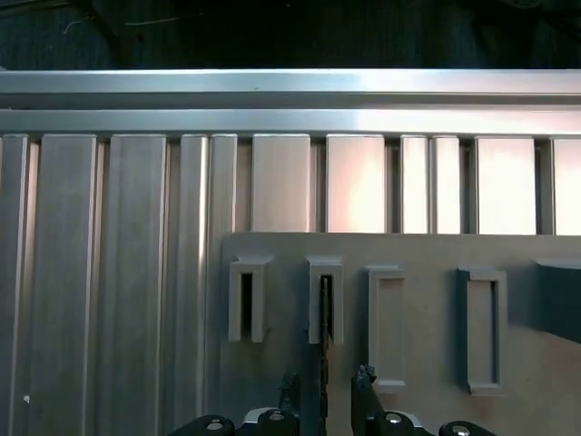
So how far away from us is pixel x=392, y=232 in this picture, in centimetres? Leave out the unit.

19.2

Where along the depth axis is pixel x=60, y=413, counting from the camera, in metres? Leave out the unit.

0.190

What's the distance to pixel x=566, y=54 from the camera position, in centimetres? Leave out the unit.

98.4

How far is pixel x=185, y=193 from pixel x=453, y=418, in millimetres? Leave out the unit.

181

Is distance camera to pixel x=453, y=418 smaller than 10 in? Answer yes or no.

Yes.

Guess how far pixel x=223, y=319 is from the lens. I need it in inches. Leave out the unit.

7.4

